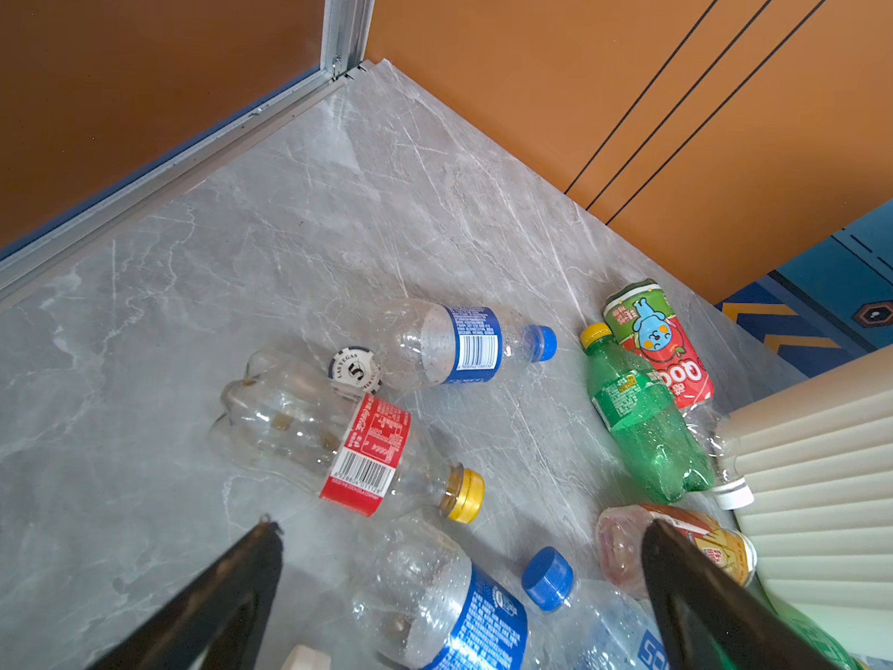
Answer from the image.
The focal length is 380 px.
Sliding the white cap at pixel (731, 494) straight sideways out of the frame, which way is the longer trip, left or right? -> Left
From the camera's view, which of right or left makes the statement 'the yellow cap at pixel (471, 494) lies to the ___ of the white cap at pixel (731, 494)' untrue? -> Right
